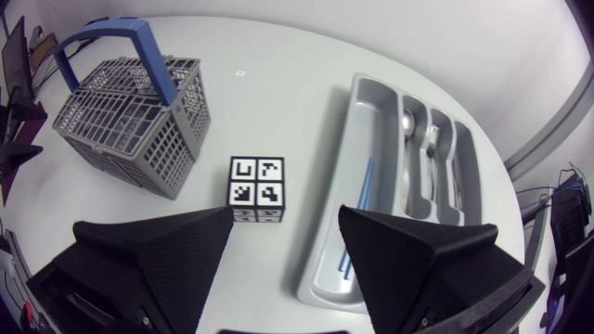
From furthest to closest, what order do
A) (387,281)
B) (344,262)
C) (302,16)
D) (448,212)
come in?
1. (302,16)
2. (448,212)
3. (344,262)
4. (387,281)

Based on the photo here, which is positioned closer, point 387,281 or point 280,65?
point 387,281

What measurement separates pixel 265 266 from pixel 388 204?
0.169 meters

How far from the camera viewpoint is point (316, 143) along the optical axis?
1.056 ft

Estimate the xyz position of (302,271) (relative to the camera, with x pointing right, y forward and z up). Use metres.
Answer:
(0.016, 0.225, -0.137)

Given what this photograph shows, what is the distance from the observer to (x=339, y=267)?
22.8cm

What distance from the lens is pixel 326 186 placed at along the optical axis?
287 mm

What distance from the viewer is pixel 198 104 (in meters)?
0.248

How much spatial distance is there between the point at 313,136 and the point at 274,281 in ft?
0.710

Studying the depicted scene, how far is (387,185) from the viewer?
26.5 cm

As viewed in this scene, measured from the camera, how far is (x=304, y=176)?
0.955ft

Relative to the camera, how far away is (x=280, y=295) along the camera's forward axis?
8.17 inches

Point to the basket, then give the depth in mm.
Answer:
[131,122], 166 mm

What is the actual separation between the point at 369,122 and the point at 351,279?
0.854 ft

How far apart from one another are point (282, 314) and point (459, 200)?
345mm

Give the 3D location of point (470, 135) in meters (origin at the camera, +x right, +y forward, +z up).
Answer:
(0.372, 0.312, 0.042)

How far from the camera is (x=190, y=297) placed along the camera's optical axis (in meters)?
0.060

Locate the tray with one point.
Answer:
(345, 186)

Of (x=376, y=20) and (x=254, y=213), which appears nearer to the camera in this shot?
(x=254, y=213)
